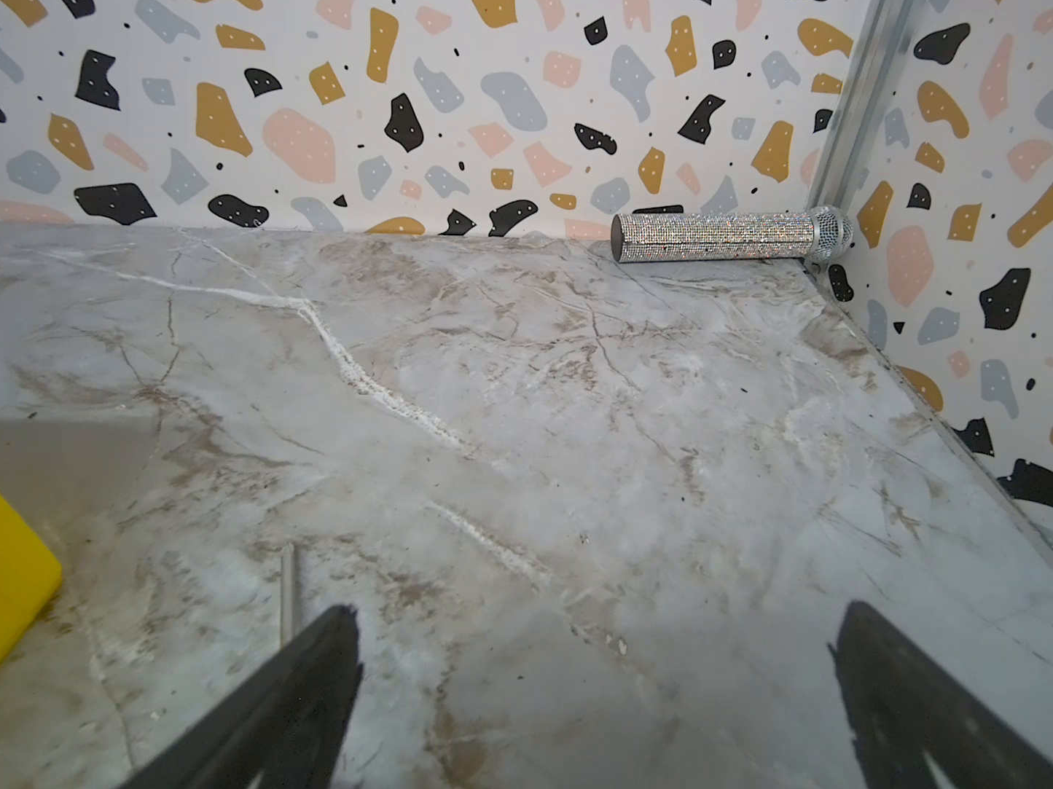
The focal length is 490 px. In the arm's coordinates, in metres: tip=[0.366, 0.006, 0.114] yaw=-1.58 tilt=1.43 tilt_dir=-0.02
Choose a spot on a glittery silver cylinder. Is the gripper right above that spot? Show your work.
Glittery silver cylinder: at (729, 237)
Where the gripper would land: below the picture
Error right in the picture ≈ 0.124 m
Error up in the picture ≈ 0.355 m
Picture right, in the arm's axes = (cos(yaw), sin(yaw)) = (cos(-1.58), sin(-1.58)) = (-0.009, -1.000)
Picture up, in the arm's axes = (-sin(yaw), cos(yaw)) = (1.000, -0.009)
Move = error right · picture right + error up · picture up = 0.124 · (-0.009, -1.000) + 0.355 · (1.000, -0.009) = (0.354, -0.127) m
New position = tip + move = (0.366, 0.006) + (0.354, -0.127) = (0.720, -0.121) m
Length of the move = √(0.354² + (-0.127)²) = 0.376 m
Lined up (within 0.02 m)? 0.376 ≥ 0.02, so no
